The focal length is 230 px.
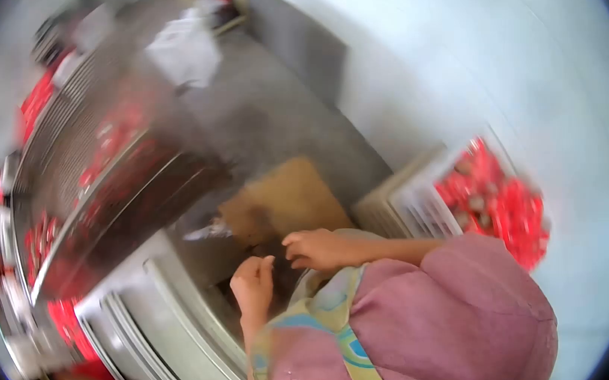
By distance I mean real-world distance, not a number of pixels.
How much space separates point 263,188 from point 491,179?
1.119 m

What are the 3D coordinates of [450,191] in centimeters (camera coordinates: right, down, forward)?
(38.1, 0.8, 51.5)

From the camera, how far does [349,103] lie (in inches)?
49.97

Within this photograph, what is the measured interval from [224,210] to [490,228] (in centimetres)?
125.5

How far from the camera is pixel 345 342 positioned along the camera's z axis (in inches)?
7.08

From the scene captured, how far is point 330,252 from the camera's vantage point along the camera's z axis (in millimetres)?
388

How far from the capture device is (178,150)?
0.584m

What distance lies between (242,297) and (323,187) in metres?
1.003

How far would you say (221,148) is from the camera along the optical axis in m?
1.259

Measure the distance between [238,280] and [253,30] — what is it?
66.03 inches

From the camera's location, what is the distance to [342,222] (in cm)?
129.4

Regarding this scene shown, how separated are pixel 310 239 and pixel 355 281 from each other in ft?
0.473

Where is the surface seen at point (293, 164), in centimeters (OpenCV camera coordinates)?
(-6.3, -14.9, 133.0)

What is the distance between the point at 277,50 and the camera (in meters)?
1.303

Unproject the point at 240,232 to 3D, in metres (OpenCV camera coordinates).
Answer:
(-0.366, 0.247, 1.273)

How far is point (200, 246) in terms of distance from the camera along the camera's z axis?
4.060 ft

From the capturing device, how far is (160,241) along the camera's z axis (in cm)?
53.4
